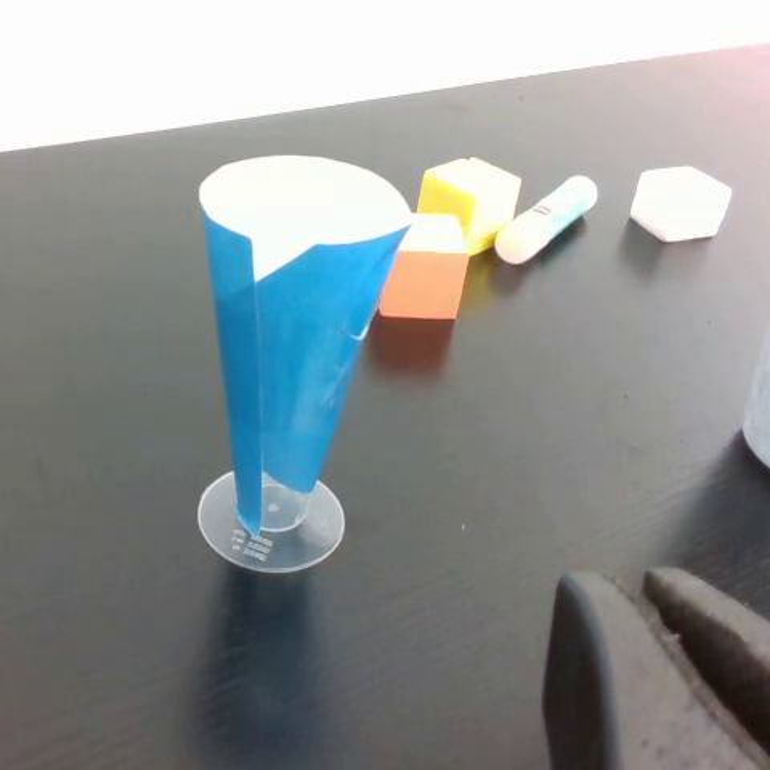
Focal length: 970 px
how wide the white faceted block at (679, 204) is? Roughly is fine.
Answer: 5 centimetres
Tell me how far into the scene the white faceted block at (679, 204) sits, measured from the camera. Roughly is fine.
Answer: 54 centimetres
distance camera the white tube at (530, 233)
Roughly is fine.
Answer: 51 centimetres
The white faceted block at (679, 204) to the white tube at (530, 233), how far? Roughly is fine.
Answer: 9 centimetres
